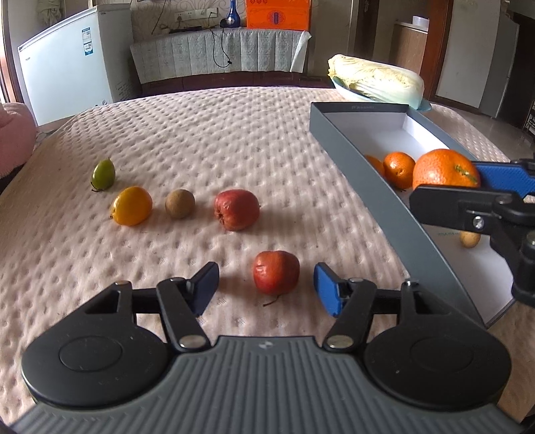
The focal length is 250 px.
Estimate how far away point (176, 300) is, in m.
0.082
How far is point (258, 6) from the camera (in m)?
1.196
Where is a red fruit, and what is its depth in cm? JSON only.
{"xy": [236, 208], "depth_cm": 18.2}
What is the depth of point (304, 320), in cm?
14.7
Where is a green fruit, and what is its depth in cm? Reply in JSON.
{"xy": [103, 178], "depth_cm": 22.6}
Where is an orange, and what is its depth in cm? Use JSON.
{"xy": [132, 205], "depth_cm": 18.9}
